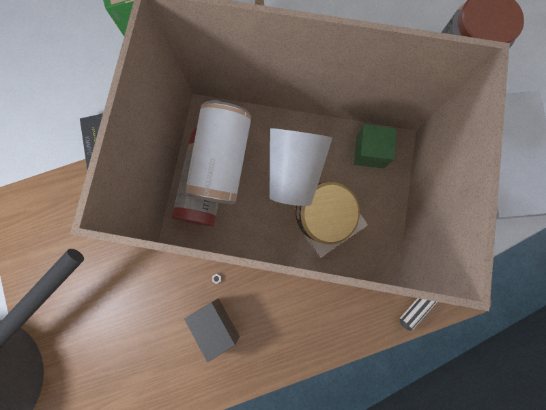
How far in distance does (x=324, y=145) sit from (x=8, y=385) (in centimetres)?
49.3

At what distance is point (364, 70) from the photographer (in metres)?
0.425

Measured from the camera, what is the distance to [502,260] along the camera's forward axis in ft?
3.668

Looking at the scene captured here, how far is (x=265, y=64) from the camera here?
0.451 meters

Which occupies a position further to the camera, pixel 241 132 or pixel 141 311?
pixel 141 311

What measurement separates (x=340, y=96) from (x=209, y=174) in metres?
0.221

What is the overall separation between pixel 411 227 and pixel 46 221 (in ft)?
1.817

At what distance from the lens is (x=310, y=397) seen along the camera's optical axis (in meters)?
1.057

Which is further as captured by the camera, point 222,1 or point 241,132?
point 241,132

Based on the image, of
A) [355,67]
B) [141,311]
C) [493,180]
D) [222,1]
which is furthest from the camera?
[141,311]

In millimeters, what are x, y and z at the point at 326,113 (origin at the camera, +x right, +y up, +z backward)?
(85, 146, -556)

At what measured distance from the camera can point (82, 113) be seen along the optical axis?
0.575 metres

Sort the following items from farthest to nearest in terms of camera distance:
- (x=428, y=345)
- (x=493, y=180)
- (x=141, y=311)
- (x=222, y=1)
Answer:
1. (x=428, y=345)
2. (x=141, y=311)
3. (x=222, y=1)
4. (x=493, y=180)

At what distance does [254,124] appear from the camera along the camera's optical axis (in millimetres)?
565

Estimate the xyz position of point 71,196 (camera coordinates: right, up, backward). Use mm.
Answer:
(-317, 13, -552)

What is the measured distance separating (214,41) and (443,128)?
30.9 centimetres

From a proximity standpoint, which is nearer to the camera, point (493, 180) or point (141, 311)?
point (493, 180)

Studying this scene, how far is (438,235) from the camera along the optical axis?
1.361 ft

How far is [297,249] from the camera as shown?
0.531 metres

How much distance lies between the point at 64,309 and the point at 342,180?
1.520ft

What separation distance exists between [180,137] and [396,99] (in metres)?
0.325

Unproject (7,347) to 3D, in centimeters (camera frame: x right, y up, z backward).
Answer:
(-35.2, -18.9, -46.5)

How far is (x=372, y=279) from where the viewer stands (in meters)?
0.523
